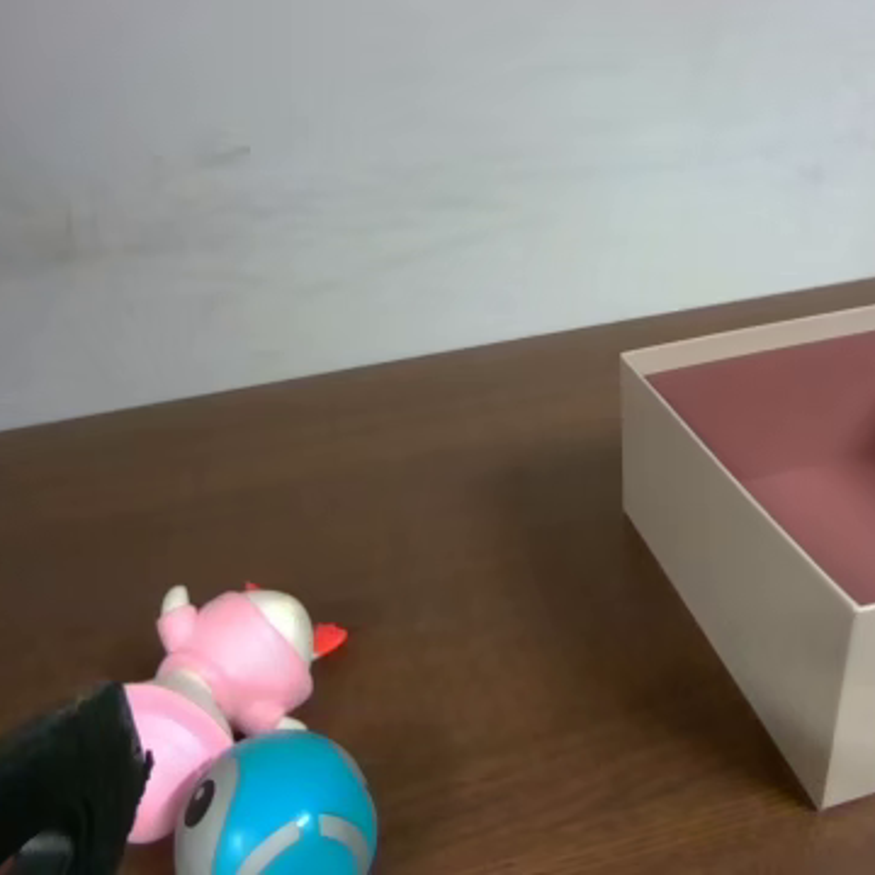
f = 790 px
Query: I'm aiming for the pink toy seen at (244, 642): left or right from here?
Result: left
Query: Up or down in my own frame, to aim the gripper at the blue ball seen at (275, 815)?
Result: down
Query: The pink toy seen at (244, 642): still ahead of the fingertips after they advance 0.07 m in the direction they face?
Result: yes
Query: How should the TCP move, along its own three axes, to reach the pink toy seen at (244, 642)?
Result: left by 0.108 m, down by 0.133 m, forward by 0.168 m
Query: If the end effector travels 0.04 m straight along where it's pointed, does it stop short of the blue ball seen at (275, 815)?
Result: yes
